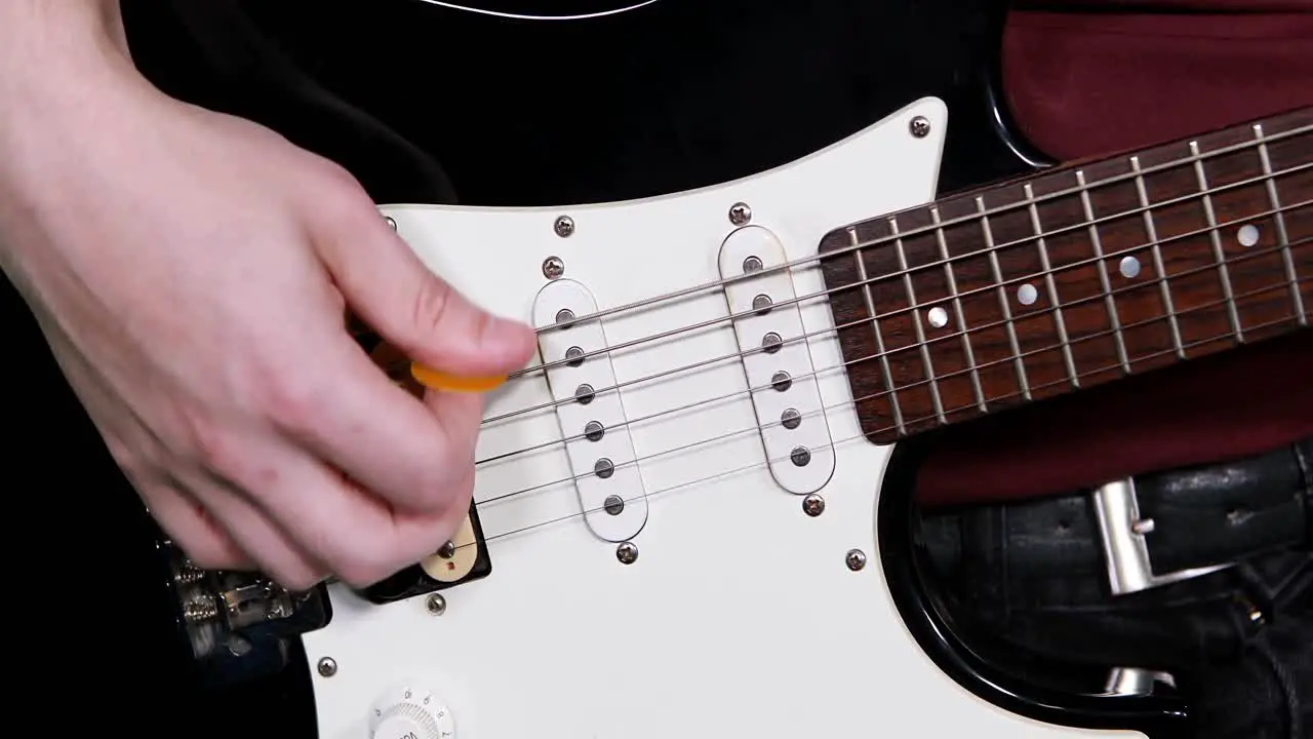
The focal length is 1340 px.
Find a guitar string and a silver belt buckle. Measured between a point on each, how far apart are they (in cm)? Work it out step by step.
Guitar string: at (857, 436), depth: about 35.1 cm
Silver belt buckle: at (1130, 542), depth: about 40.8 cm
Offset in the image plane: about 9.8 cm
Depth offset = 40.8 - 35.1 = 5.7 cm
Total distance = sqrt(offset in the image plane^2 + depth offset^2) = sqrt(9.8^2 + 5.7^2) = 11.3 cm
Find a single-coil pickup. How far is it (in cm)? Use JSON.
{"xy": [778, 360], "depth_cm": 34.7}
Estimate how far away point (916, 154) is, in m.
0.344
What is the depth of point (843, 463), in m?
0.352
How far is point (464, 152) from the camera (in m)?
0.342
